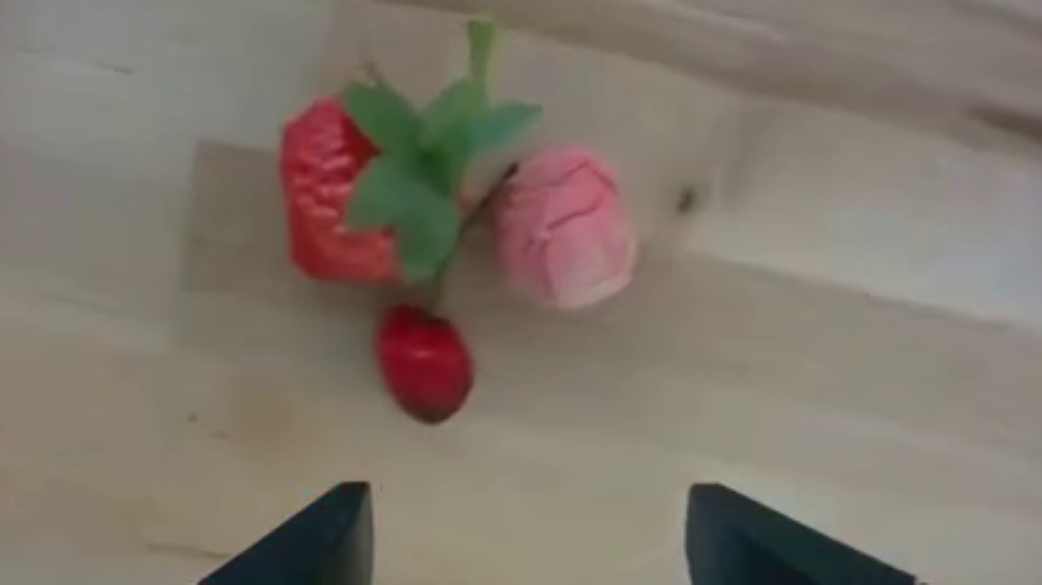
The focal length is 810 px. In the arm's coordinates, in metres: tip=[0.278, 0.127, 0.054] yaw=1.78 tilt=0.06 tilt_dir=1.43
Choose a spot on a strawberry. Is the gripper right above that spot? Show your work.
Strawberry: at (337, 186)
Where the gripper would land: (509, 360)
Error right in the image ≈ -0.031 m
Error up in the image ≈ 0.039 m
Image right, in the arm's axes = (cos(yaw), sin(yaw)) = (cos(1.78), sin(1.78)) = (-0.208, 0.978)
Image up, in the arm's axes = (-sin(yaw), cos(yaw)) = (-0.978, -0.208)
Move = error right × image right + error up × image up = -0.031 × (-0.208, 0.978) + 0.039 × (-0.978, -0.208) = (-0.032, -0.038) m
Target = tip + move = (0.278, 0.127) + (-0.032, -0.038) = (0.246, 0.089) m
Length of the move = √((-0.032)² + (-0.038)²) = 0.050 m
Lined up (within 0.02 m)? 0.050 ≥ 0.02, so no
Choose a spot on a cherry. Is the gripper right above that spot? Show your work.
Cherry: at (425, 364)
Where the gripper would land: (509, 360)
Error right in the image ≈ -0.017 m
Error up in the image ≈ 0.006 m
Image right, in the arm's axes = (cos(yaw), sin(yaw)) = (cos(1.78), sin(1.78)) = (-0.208, 0.978)
Image up, in the arm's axes = (-sin(yaw), cos(yaw)) = (-0.978, -0.208)
Move = error right × image right + error up × image up = -0.017 × (-0.208, 0.978) + 0.006 × (-0.978, -0.208) = (-0.002, -0.018) m
Target = tip + move = (0.278, 0.127) + (-0.002, -0.018) = (0.276, 0.109) m
Length of the move = √((-0.002)² + (-0.018)²) = 0.018 m
Lined up (within 0.02 m)? 0.018 < 0.02, so yes
